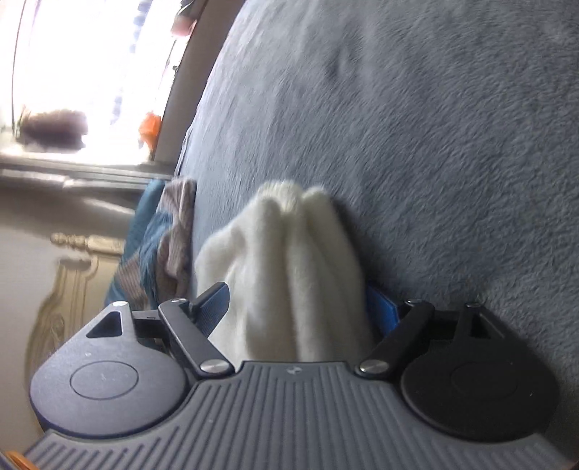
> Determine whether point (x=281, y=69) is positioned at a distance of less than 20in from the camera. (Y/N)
Y
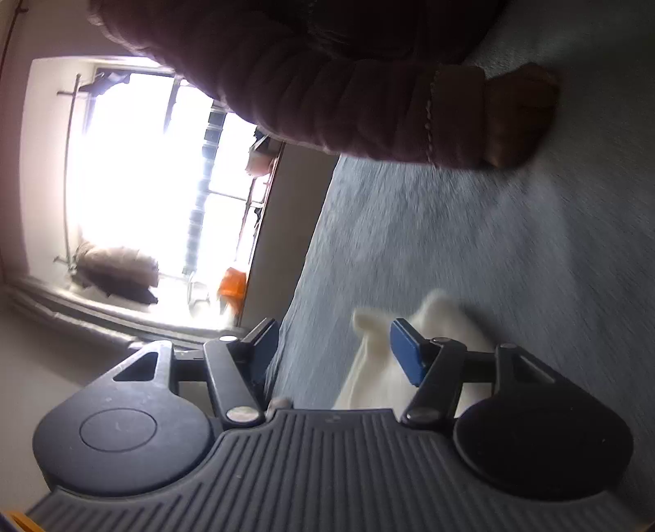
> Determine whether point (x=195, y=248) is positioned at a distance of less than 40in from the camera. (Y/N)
N
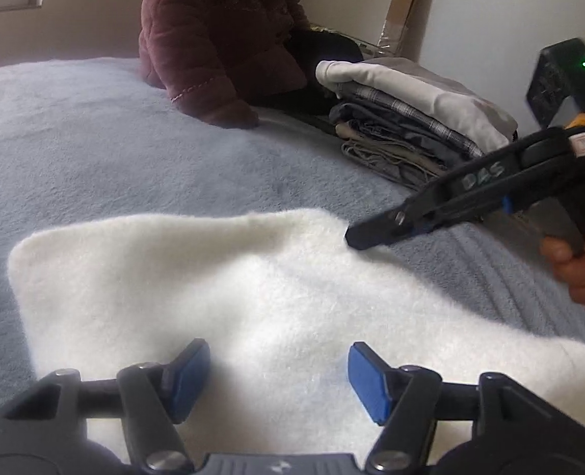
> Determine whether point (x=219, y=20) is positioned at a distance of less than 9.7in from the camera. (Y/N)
N
